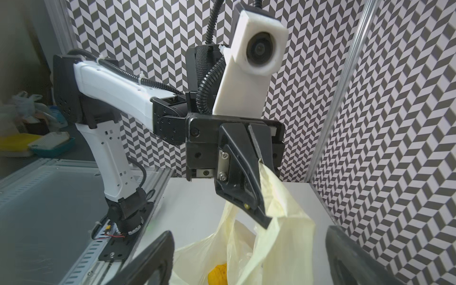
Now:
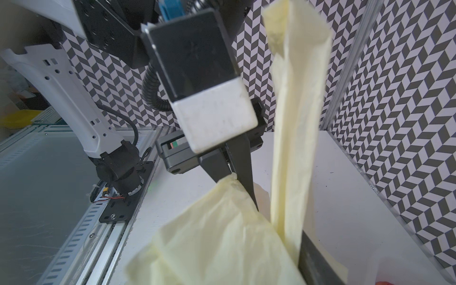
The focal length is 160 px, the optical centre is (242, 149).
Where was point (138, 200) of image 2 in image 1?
[136, 240]
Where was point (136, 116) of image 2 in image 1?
[143, 158]
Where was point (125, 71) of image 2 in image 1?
hidden
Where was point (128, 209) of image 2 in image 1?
[126, 248]
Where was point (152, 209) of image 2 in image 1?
hidden
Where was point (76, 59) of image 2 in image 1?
hidden
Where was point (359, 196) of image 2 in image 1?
hidden
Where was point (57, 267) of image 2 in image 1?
out of view
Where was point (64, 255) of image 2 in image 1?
out of view
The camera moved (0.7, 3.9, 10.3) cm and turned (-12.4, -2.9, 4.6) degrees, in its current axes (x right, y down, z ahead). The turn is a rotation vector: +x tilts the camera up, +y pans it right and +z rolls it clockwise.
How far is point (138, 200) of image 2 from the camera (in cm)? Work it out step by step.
Same point in image 1: (136, 240)
Lens distortion: small, but non-square pixels can throw off triangulation
Estimated depth ≈ 45.1 cm
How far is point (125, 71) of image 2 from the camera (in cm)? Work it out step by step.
Same point in image 1: hidden, so can't triangulate
Estimated depth ≈ 57.8 cm
